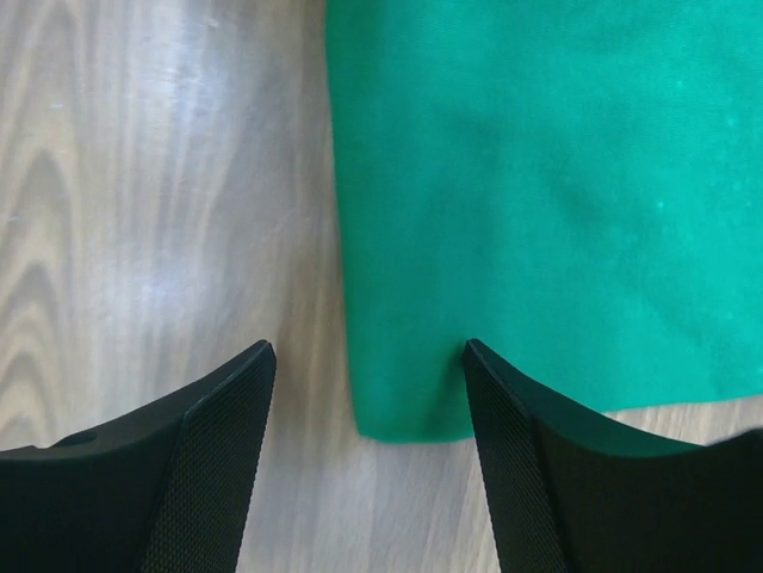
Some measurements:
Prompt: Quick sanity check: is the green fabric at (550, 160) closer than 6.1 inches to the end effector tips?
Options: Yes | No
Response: Yes

